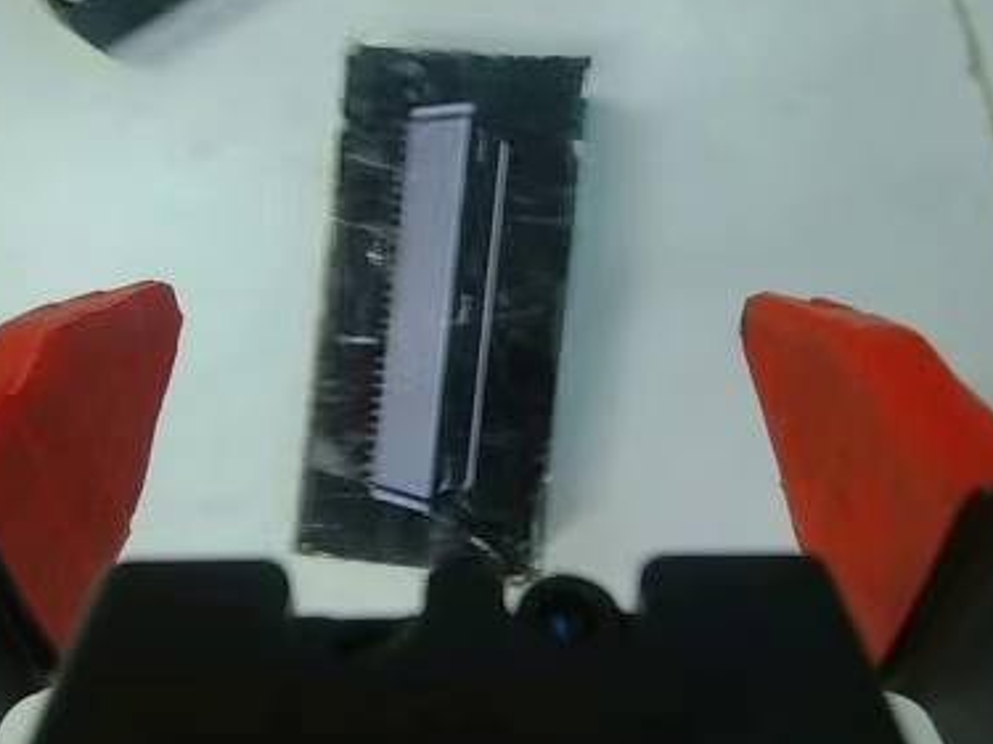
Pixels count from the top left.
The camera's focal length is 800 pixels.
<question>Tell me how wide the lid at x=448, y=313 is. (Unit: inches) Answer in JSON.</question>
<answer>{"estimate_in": 2.2}</answer>
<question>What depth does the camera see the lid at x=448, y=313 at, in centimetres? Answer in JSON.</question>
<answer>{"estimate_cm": 17.4}</answer>
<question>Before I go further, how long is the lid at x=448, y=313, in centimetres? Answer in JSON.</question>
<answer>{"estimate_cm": 11.4}</answer>
